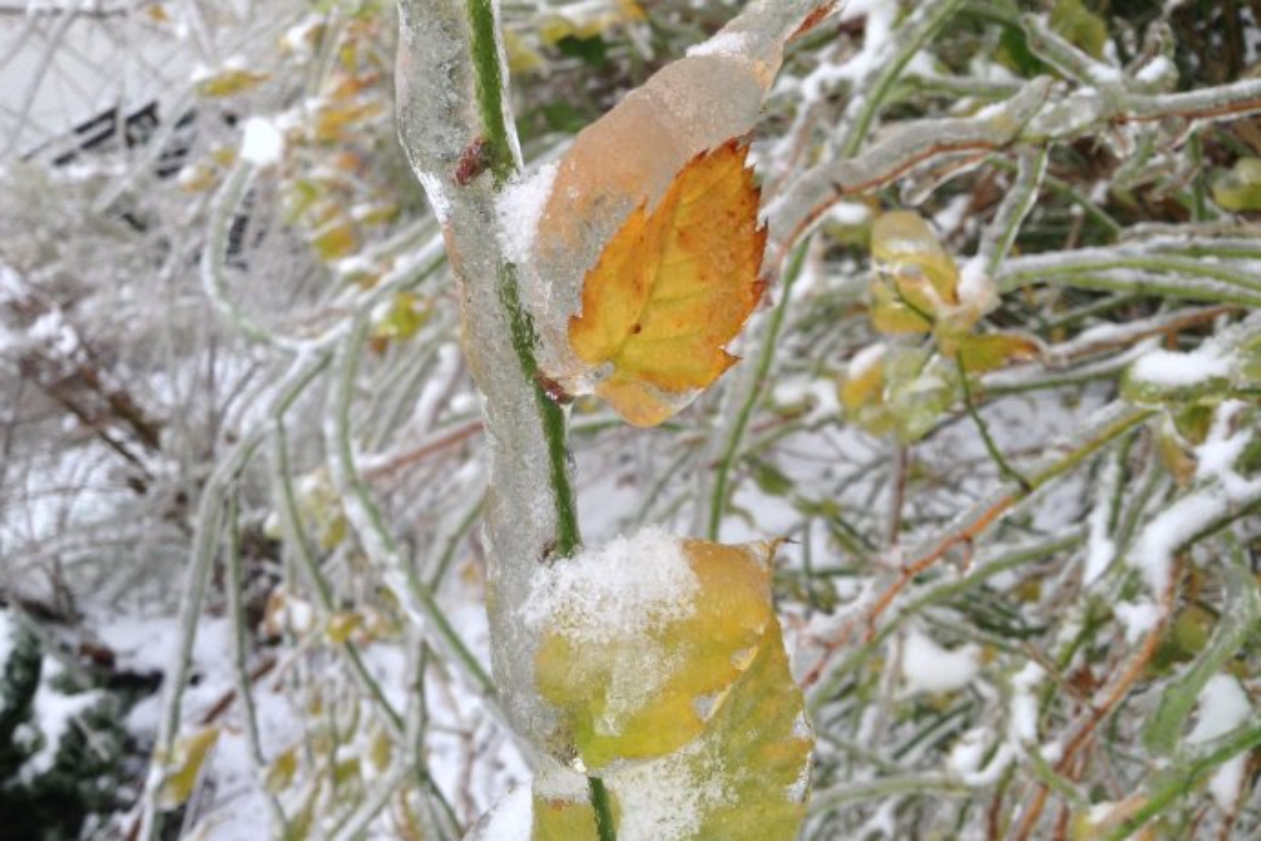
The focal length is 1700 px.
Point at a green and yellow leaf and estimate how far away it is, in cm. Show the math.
Position in the image: (674, 650)
Edge pixels: (561, 750), (772, 553)
Size in the image = sqrt((772 - 561)^2 + (750 - 553)^2) = 289 px
True size ≈ 3.2 cm
Depth = focal length * true size / size in the image = 1700 * 3.2 / 289 = 18.8 cm
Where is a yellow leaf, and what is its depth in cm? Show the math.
Position in the image: (676, 287)
Edge pixels: (617, 411), (741, 145)
Size in the image = sqrt((741 - 617)^2 + (411 - 145)^2) = 293 px
True size ≈ 3.4 cm
Depth = focal length * true size / size in the image = 1700 * 3.4 / 293 = 19.7 cm
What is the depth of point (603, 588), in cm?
19.1
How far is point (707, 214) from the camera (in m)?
0.19
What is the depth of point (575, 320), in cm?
18.5
